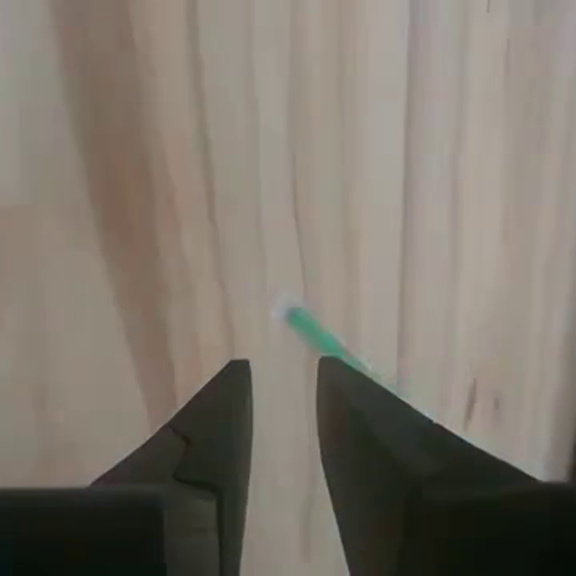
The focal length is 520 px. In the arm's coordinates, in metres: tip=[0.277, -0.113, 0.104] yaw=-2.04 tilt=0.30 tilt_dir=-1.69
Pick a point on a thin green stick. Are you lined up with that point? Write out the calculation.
Thin green stick: pixel (316, 335)
Going straight down, the gripper lands at: (187, 266)
Error right in the picture: about 0.061 m
Error up in the picture: about -0.037 m
Picture right, in the arm's axes = (cos(yaw), sin(yaw)) = (cos(-2.04), sin(-2.04)) = (-0.452, -0.892)
Picture up, in the arm's axes = (-sin(yaw), cos(yaw)) = (0.892, -0.452)
Move = error right * picture right + error up * picture up = 0.061 * (-0.452, -0.892) + (-0.037) * (0.892, -0.452) = (-0.061, -0.038) m
Goal = tip + move = (0.277, -0.113) + (-0.061, -0.038) = (0.216, -0.151) m
Distance to move = sqrt((-0.061)^2 + (-0.038)^2) = 0.072 m
Lined up (within 0.02 m)? 0.072 >= 0.02, so no
